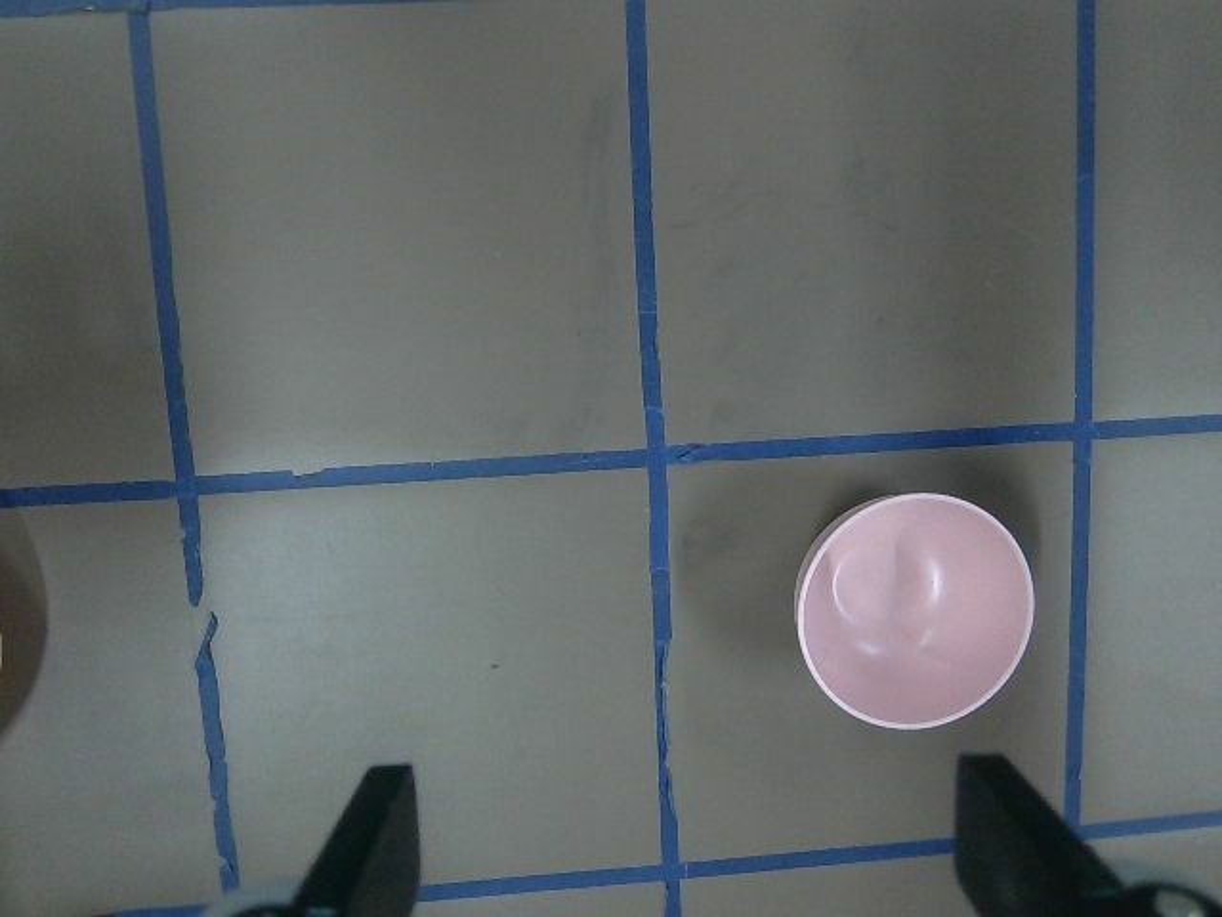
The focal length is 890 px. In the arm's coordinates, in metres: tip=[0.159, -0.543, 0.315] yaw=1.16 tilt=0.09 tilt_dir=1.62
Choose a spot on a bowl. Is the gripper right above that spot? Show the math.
Bowl: at (913, 600)
Spot straight below the gripper: (597, 532)
Gap right in the picture ≈ 0.171 m
Gap up in the picture ≈ -0.041 m
Picture right, in the arm's axes = (cos(yaw), sin(yaw)) = (cos(1.16), sin(1.16)) = (0.399, 0.917)
Picture up, in the arm's axes = (-sin(yaw), cos(yaw)) = (-0.917, 0.399)
Move = gap right × picture right + gap up × picture up = 0.171 × (0.399, 0.917) + (-0.041) × (-0.917, 0.399) = (0.106, 0.140) m
Goal = tip + move = (0.159, -0.543) + (0.106, 0.140) = (0.265, -0.403) m
Distance to move = √(0.106² + 0.140²) = 0.176 m
Lined up (within 0.02 m)? 0.176 ≥ 0.02, so no
